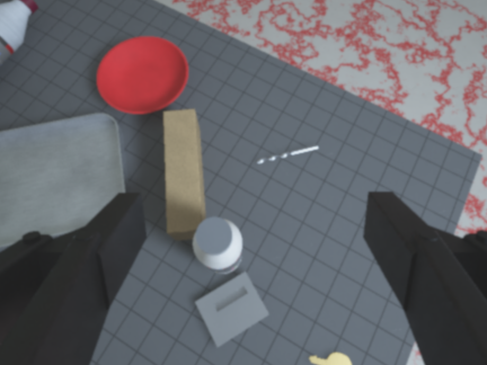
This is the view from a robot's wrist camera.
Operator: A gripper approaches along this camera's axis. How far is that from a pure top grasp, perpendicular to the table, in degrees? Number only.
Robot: 17
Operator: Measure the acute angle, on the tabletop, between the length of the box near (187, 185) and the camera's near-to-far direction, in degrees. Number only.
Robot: 7
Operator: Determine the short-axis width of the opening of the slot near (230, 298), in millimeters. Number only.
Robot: 9
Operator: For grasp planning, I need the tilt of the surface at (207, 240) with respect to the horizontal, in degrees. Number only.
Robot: 0
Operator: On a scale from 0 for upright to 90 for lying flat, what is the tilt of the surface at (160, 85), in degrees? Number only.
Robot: 90
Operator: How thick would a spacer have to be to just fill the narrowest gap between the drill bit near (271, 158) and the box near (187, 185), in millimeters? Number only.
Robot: 70
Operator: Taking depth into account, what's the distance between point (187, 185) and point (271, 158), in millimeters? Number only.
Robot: 123
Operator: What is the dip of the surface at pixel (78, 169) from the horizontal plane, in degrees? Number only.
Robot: 0
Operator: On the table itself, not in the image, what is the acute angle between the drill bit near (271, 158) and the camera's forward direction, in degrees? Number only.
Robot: 74
